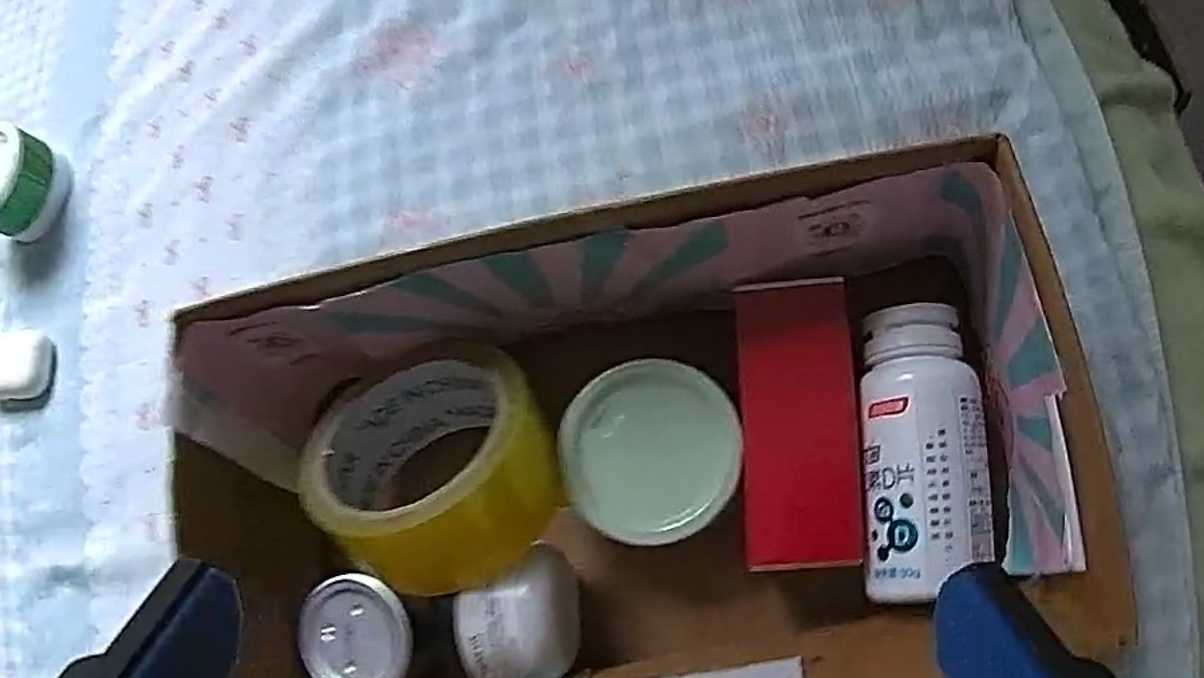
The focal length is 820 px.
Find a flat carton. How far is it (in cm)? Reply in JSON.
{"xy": [800, 428], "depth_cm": 28.4}
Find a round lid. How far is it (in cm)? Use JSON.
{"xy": [648, 450], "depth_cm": 29.7}
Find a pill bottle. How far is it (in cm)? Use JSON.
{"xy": [916, 454], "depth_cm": 26.4}
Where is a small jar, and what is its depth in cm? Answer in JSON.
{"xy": [514, 631], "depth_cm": 27.8}
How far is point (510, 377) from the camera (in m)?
0.30
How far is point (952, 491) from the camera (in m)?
0.26
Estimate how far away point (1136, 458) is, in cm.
27.6
